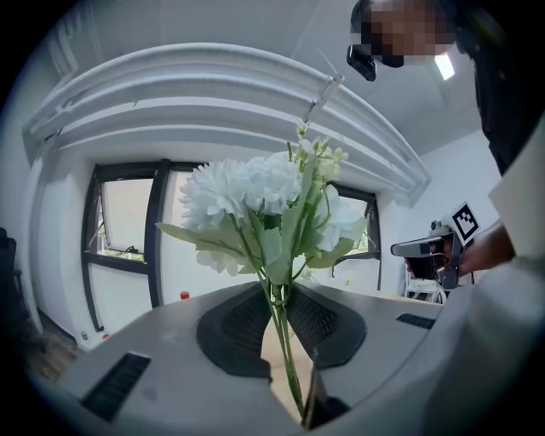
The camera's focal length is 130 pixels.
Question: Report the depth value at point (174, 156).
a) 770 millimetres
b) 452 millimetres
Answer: a) 770 millimetres

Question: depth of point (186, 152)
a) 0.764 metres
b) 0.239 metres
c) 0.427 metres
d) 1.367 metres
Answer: a) 0.764 metres

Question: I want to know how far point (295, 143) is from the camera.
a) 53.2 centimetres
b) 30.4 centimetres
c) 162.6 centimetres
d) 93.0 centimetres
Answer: d) 93.0 centimetres

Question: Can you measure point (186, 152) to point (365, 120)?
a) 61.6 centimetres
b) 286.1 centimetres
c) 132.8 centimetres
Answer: c) 132.8 centimetres

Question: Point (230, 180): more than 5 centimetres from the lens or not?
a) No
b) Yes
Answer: b) Yes

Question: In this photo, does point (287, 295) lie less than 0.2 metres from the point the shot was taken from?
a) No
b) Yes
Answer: b) Yes

